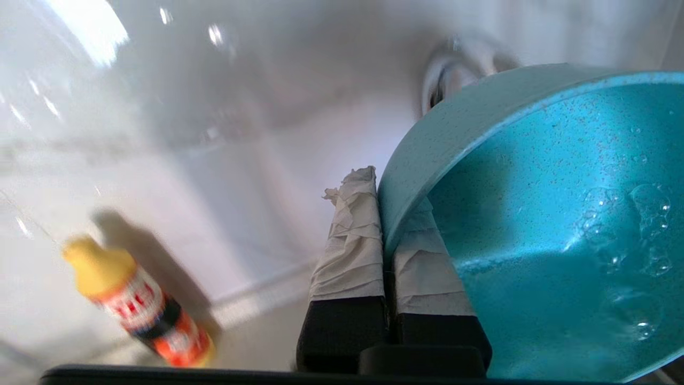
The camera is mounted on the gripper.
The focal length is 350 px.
What is the distance between the camera and the spot at (x=31, y=274)?
Answer:
38.6 centimetres
What depth does the camera see the spot at (x=564, y=335) at?
Answer:
16.1 centimetres
What depth does the camera see the spot at (x=178, y=46) at?
Answer:
32.9 centimetres
